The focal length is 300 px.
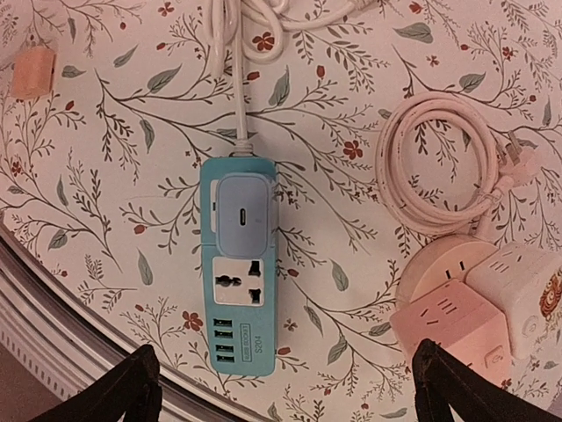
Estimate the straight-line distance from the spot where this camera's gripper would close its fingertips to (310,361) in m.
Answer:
0.158

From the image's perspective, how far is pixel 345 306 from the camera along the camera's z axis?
8.77 inches

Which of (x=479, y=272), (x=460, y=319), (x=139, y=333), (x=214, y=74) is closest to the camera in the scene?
(x=460, y=319)

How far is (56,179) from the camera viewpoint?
219 millimetres

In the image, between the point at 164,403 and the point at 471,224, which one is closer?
the point at 471,224

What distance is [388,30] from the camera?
0.196m

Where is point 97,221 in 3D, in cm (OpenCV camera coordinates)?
(-15.7, 1.1, 22.2)

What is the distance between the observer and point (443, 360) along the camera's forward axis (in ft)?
0.241

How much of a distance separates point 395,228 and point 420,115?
86 millimetres

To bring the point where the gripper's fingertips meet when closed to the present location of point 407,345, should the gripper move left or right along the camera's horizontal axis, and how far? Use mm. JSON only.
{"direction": "right", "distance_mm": 75}

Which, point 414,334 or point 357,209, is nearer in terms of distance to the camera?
point 414,334

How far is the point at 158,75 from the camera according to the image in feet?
0.677

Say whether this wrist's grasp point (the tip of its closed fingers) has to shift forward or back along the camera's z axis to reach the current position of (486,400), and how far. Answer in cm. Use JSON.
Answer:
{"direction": "back", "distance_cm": 4.2}

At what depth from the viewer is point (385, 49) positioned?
19.8 cm

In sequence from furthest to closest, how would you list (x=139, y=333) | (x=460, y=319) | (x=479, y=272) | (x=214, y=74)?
(x=139, y=333)
(x=214, y=74)
(x=479, y=272)
(x=460, y=319)

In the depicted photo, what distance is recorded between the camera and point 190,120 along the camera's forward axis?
210 millimetres

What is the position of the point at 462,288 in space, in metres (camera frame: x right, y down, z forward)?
(0.119, 0.053, 0.169)

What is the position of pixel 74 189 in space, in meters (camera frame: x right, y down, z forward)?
(-0.183, -0.017, 0.220)

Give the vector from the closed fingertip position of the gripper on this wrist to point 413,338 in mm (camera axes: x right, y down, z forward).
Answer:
(78, 26, 65)

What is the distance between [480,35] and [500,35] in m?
0.025

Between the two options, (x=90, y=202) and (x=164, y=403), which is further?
(x=164, y=403)

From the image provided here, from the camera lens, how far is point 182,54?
0.204 m

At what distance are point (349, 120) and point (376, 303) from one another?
0.466 feet

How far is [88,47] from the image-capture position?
0.204 meters

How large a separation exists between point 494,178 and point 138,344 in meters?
0.335

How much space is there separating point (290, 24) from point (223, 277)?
0.190 metres

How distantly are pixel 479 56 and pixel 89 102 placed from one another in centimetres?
33.8
